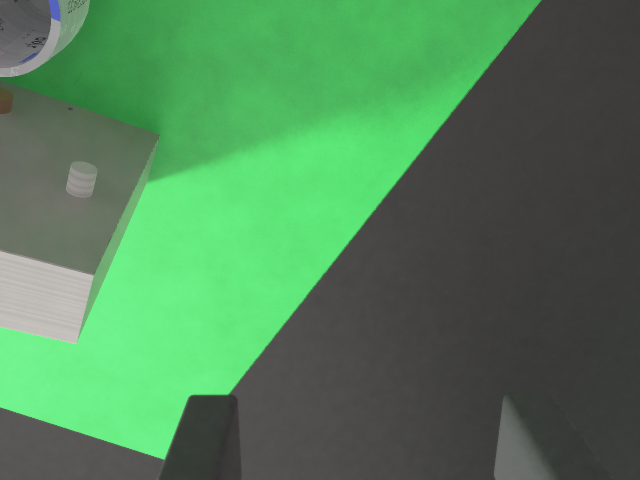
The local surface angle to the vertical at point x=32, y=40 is 8 deg.
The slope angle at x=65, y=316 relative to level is 0 deg.
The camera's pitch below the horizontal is 59 deg.
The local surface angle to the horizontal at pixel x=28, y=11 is 74 deg.
